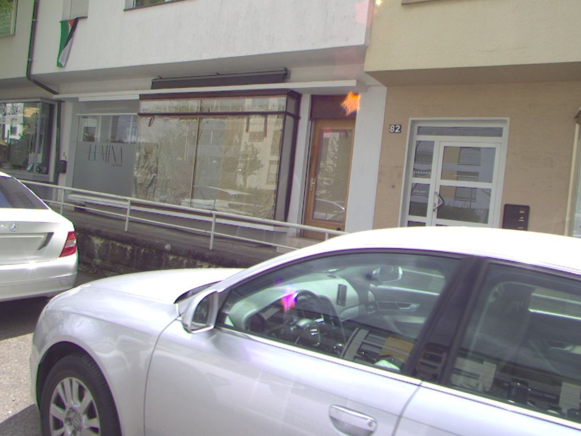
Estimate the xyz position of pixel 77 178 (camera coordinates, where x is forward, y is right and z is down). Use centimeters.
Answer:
(1271, -559, -100)

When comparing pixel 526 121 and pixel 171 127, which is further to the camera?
pixel 171 127

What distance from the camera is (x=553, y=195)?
704 cm

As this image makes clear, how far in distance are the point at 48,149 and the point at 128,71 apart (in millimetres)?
4788

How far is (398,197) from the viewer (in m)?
8.33

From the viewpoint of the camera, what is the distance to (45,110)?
15144 millimetres

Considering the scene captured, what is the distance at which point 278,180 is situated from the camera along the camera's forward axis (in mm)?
9249

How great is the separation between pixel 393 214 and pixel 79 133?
32.2 feet

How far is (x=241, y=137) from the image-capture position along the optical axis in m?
9.76

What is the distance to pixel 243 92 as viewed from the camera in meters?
9.64

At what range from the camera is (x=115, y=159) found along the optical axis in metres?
11.9

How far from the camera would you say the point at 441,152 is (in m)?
8.12

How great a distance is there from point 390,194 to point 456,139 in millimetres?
1421

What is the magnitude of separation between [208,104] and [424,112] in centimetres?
468

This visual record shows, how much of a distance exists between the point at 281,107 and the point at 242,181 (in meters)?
1.63

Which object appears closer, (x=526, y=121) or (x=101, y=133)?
(x=526, y=121)

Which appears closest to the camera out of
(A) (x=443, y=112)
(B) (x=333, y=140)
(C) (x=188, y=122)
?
(A) (x=443, y=112)

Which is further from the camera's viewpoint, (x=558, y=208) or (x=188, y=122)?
(x=188, y=122)

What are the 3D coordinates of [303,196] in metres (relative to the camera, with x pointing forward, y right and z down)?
(9.47, 0.25, -0.40)

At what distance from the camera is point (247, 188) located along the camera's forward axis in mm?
9625

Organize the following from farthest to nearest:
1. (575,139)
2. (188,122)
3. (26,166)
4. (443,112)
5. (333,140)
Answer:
(26,166), (188,122), (333,140), (443,112), (575,139)

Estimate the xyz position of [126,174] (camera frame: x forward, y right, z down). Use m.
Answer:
(11.67, -3.95, -1.02)

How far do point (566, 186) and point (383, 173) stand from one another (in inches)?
113
